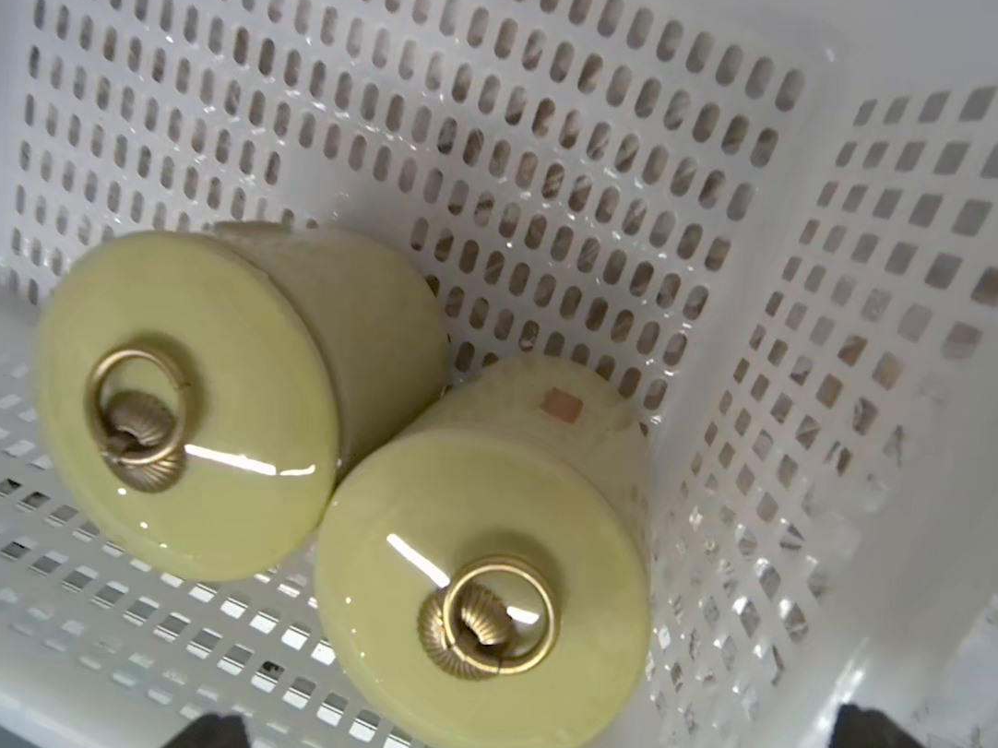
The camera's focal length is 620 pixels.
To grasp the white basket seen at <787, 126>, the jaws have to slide right.
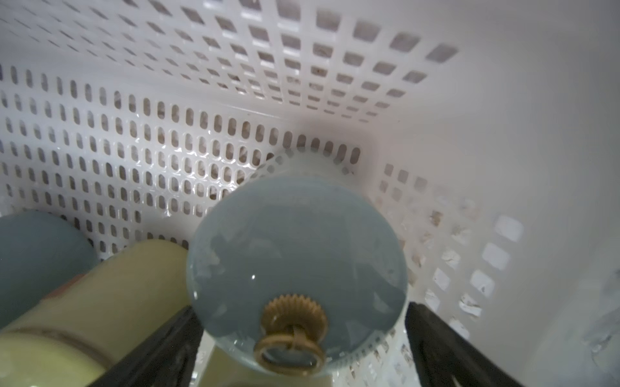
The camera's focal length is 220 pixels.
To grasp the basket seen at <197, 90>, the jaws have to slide left.
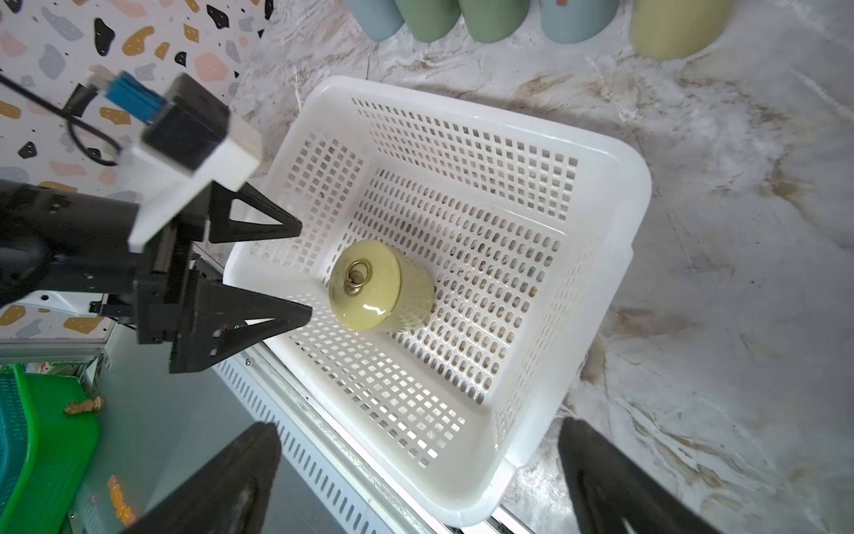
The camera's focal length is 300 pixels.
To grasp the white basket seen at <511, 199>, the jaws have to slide right.
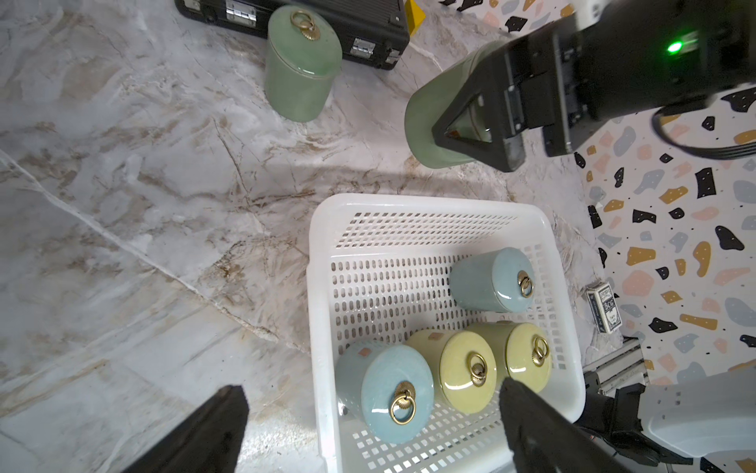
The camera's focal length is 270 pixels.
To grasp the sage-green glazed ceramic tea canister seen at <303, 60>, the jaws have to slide left.
